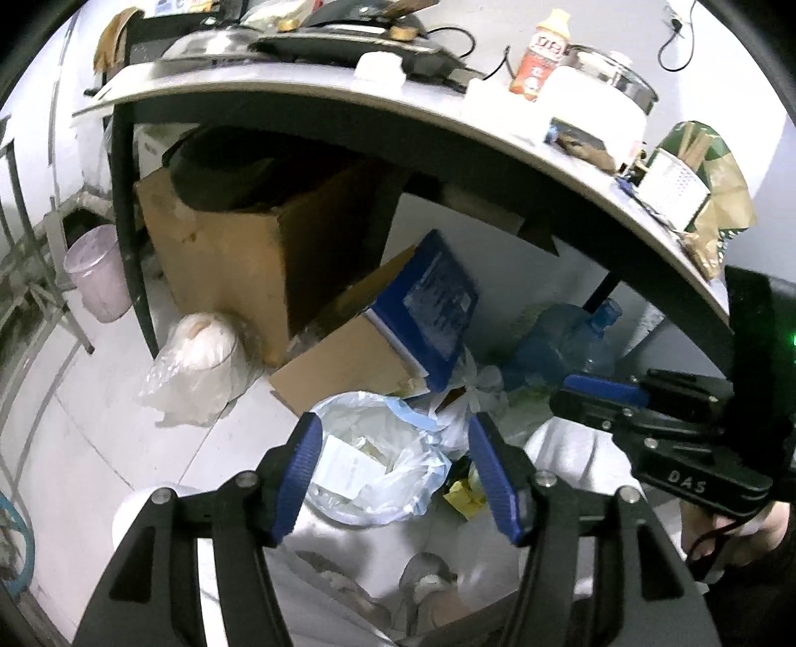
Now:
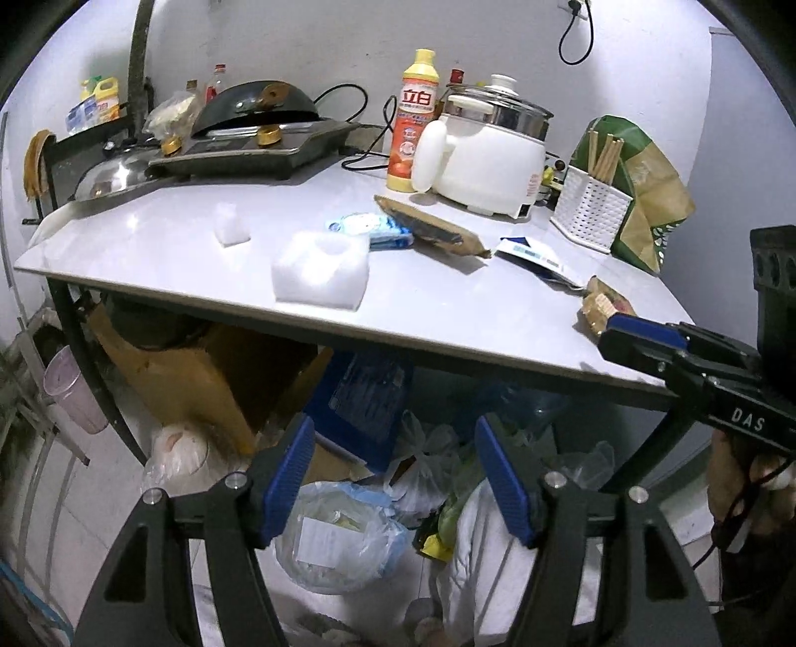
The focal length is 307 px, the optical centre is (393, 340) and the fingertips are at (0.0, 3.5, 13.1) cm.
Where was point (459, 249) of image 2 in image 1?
[594, 157]
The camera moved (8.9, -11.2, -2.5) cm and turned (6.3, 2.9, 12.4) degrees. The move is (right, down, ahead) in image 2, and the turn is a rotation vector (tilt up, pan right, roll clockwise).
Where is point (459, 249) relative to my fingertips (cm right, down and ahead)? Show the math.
Match in image 1: (594, 157)
Lens distortion: too large to triangulate
Depth by eye ~ 26.8 cm
Right of the camera ~ 6.0 cm
Down from the camera ~ -8.3 cm
From the fingertips = (right, down, depth) - fingertips = (6.0, -8.3, 26.8) - (0.0, 3.5, 13.1) = (6.0, -11.8, 13.7) cm
Between the fingers? no
